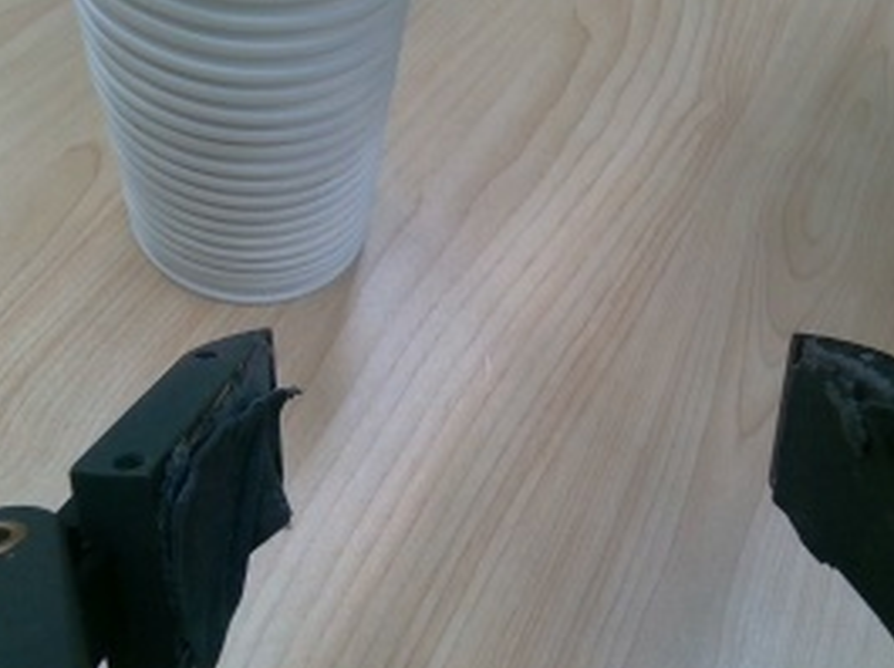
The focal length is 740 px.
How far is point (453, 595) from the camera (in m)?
0.186
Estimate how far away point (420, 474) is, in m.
0.200
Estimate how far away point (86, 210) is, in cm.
21.7
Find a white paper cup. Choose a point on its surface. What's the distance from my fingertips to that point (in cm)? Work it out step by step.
Where the fingertips would meet: at (517, 416), depth ≈ 11.4 cm
White paper cup: at (244, 52), depth ≈ 14.1 cm
Forward = object depth − fingertip depth = 14.1 − 11.4 = 2.7 cm
Right of the fingertips ≈ -5.0 cm
Down from the fingertips ≈ -6.8 cm
Total distance = √(forward² + right² + down²) = √(2.7² + (-5.0)² + (-6.8)²) = 8.9 cm
